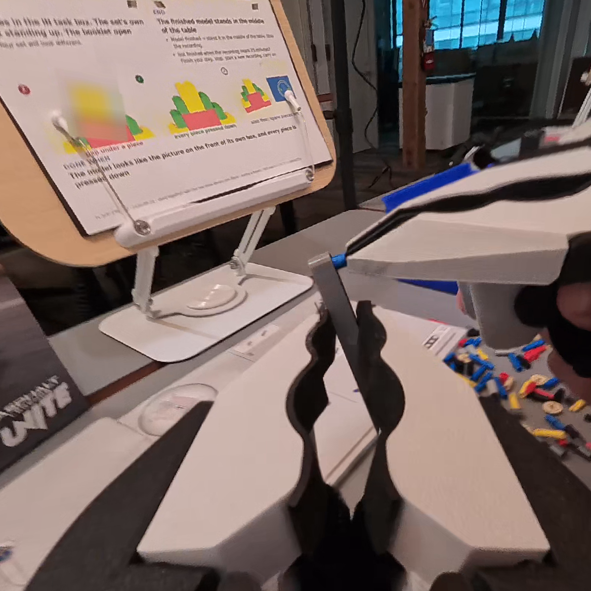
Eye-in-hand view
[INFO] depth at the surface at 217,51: 44.4 centimeters.
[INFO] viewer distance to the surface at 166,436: 8.6 centimeters.
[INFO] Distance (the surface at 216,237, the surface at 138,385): 278.4 centimeters.
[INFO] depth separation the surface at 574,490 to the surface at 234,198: 33.9 centimeters.
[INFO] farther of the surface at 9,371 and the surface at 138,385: The surface at 138,385.
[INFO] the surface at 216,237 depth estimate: 311.1 centimeters.
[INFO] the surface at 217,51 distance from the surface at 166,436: 44.1 centimeters.
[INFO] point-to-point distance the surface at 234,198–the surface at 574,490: 37.4 centimeters.
